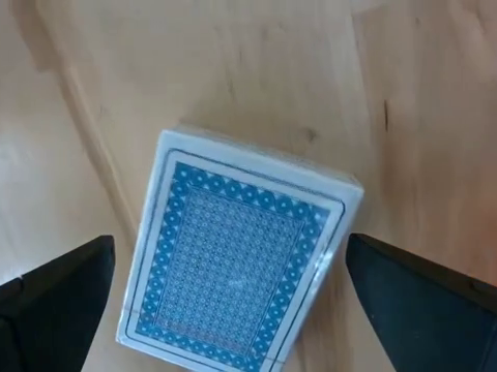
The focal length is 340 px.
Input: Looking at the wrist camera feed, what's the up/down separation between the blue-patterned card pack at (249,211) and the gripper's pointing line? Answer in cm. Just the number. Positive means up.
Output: 1.4
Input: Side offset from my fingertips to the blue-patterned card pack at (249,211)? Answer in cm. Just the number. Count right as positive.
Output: 0.4
